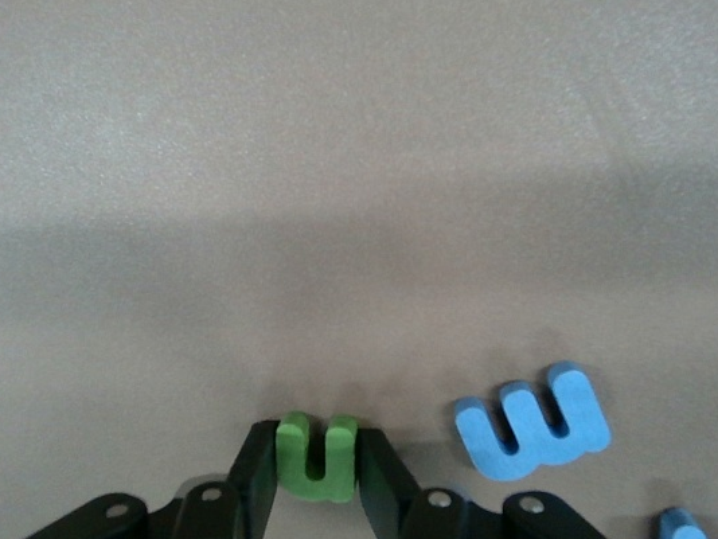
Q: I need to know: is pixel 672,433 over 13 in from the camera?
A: Nope
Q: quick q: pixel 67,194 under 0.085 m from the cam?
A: Nope
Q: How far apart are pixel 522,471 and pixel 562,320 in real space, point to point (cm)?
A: About 4.2 cm
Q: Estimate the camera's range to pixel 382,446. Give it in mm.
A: About 144 mm
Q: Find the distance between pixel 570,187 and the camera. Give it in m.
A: About 0.134 m
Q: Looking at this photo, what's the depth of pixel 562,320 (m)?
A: About 0.140 m
